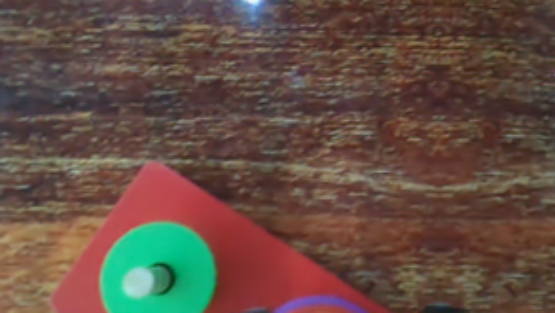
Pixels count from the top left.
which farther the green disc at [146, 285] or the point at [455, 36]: The point at [455, 36]
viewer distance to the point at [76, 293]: 0.301 m
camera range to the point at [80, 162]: 0.313 m
